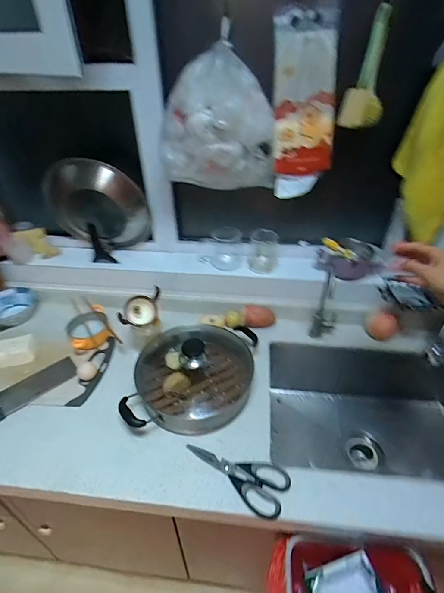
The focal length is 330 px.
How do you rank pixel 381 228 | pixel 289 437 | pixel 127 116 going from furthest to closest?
pixel 381 228 → pixel 289 437 → pixel 127 116

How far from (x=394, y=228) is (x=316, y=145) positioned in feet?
1.090

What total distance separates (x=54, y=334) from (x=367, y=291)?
0.893 meters

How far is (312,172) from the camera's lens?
809mm

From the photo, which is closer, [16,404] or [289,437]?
[16,404]

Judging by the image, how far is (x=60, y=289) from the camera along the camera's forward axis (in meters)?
1.007

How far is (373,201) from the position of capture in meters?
0.963

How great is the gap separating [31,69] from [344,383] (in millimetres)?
1072

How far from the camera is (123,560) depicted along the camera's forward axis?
979mm

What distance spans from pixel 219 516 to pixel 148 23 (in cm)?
99.6

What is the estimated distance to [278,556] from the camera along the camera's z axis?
2.089 feet

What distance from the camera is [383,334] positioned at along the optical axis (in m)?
0.925

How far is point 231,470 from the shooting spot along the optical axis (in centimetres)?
64.2

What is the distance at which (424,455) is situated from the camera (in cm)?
88.5

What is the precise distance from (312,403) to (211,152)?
2.472ft

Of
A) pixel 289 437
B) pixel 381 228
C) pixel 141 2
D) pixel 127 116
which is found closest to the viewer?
pixel 141 2

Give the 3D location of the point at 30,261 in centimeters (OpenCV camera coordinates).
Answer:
(-57.8, -10.5, 100.2)

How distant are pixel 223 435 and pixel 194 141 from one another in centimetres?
62.7

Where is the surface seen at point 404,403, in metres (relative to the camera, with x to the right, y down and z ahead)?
(0.526, 0.309, 0.959)

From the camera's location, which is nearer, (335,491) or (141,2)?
(335,491)

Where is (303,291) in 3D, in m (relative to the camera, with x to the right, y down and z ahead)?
(0.230, -0.015, 0.936)

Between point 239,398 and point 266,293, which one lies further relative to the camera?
point 266,293

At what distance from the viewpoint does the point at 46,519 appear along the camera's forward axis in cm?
86.0
